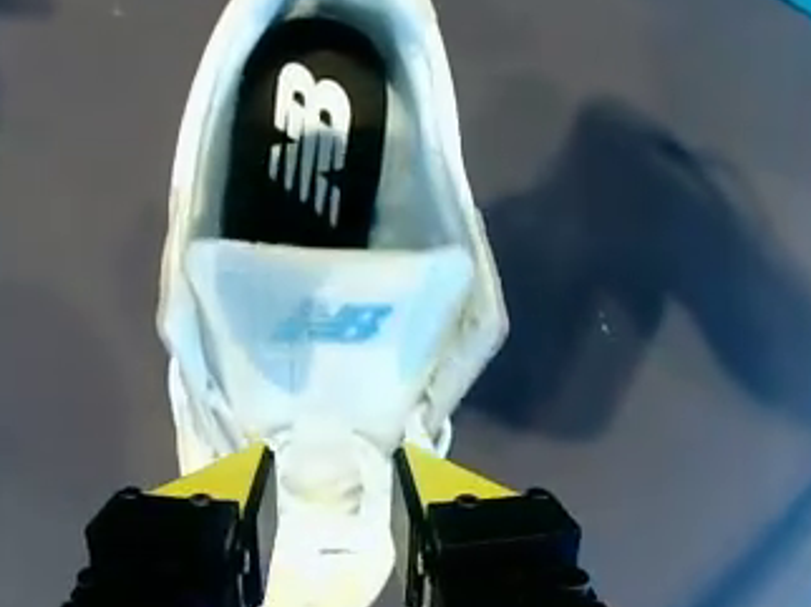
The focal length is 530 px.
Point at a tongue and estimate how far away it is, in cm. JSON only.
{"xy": [318, 336], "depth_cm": 12.3}
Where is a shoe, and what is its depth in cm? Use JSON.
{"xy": [331, 288], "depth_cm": 11.9}
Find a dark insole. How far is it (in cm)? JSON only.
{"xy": [313, 91], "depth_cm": 19.3}
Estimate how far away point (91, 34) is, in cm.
22.5
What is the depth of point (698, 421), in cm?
27.2
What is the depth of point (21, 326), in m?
0.232
